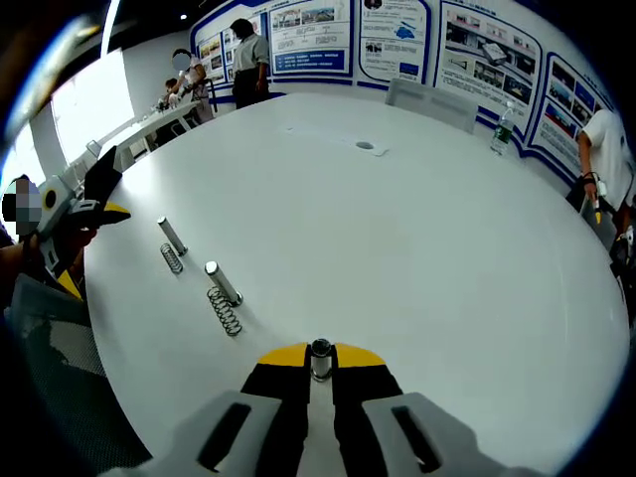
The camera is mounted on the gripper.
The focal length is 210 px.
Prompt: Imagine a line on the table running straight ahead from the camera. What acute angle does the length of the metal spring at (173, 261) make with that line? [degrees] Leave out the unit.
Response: 51

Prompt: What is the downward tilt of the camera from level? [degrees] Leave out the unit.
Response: 48

